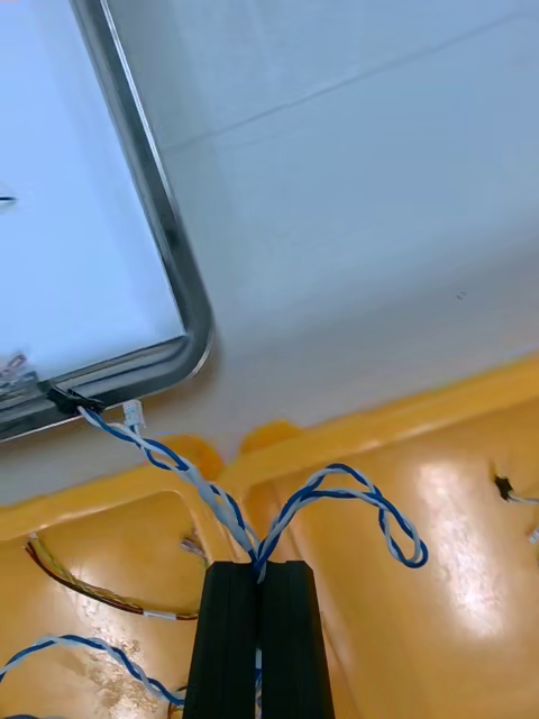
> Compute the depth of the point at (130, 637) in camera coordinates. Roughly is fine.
13 inches.
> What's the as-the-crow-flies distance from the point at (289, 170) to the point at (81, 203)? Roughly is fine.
5 inches.
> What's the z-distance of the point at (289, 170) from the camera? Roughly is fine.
10 inches.
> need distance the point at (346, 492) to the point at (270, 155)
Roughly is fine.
9 inches.
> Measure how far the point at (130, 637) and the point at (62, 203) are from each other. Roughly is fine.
12 inches.
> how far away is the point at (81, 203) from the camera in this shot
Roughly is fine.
11 inches.
